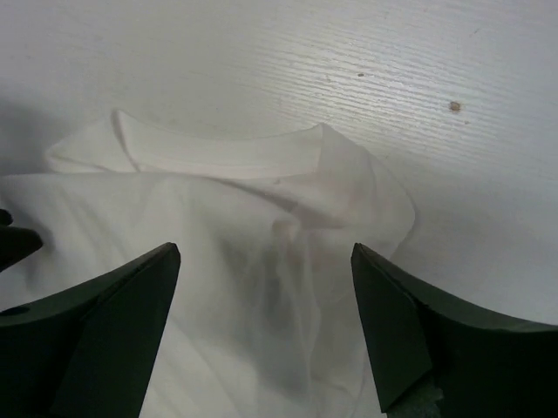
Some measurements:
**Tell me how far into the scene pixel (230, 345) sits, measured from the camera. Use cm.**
26 cm

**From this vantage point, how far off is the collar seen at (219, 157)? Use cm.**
24 cm

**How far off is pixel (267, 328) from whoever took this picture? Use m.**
0.25 m

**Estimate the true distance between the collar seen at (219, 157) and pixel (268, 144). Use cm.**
4 cm

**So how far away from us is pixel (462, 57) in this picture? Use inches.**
7 in

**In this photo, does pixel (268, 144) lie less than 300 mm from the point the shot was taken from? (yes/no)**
yes

